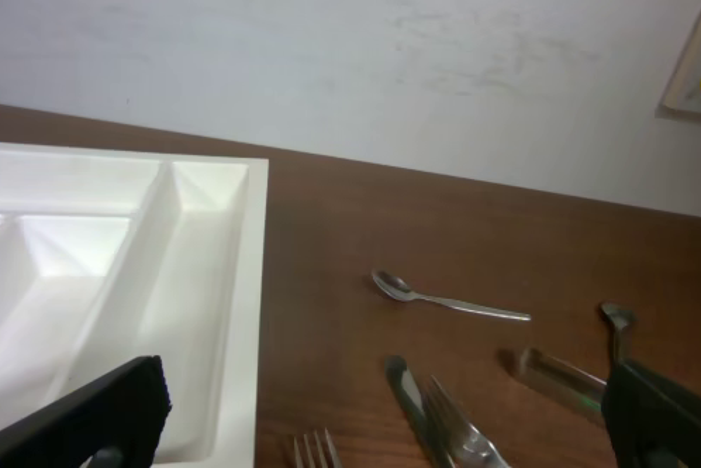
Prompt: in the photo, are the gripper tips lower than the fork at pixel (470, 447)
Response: No.

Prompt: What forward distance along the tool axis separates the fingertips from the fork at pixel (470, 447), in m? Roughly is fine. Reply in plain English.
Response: In the pointing direction, the distance still to close between the jaws and the fork at pixel (470, 447) is 0.12 m.

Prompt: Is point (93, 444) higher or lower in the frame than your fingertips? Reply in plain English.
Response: Point (93, 444) is lower in the frame.

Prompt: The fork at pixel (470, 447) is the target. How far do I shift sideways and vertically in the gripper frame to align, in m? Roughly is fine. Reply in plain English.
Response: In gripper coordinates, pointing the fingers straight at the fork at pixel (470, 447) calls for a shift of 0.05 m to the right and 0.17 m down.

